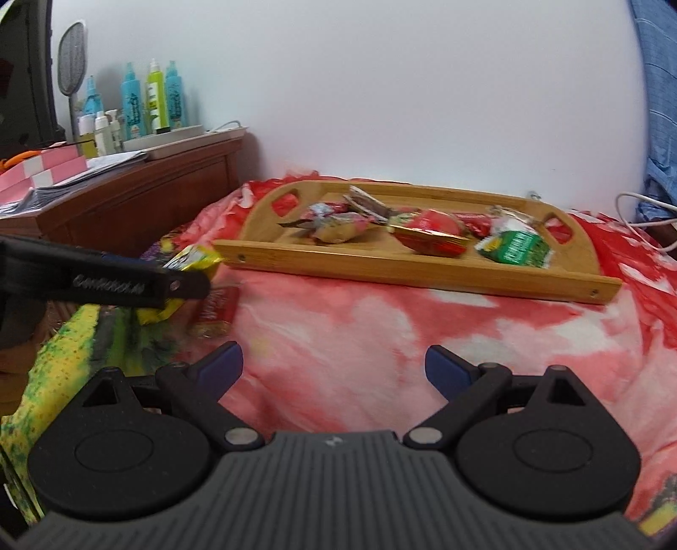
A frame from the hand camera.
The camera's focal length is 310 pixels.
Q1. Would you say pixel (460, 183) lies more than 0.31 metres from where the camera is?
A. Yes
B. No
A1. A. Yes

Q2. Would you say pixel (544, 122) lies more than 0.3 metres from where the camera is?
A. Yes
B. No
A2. A. Yes

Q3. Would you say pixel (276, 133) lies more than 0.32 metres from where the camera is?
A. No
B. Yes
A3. B. Yes

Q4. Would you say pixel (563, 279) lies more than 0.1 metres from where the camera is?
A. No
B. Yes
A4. B. Yes

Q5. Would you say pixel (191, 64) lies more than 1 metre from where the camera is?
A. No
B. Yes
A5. A. No

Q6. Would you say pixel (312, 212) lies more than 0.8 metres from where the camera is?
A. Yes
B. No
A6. B. No

